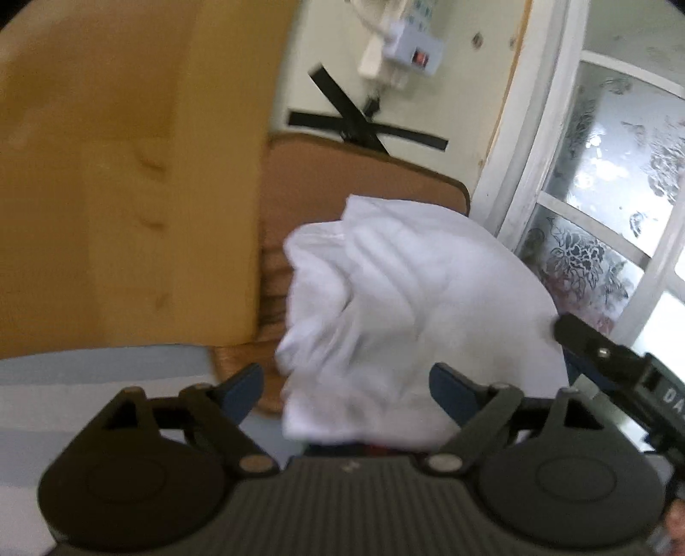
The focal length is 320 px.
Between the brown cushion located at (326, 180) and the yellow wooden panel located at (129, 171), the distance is 7.8 in.
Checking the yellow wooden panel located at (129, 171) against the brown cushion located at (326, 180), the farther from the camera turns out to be the brown cushion.
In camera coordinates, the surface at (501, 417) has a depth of 2.9 in.
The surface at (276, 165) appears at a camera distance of 11.4 in.
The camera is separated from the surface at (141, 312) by 11.4 in.
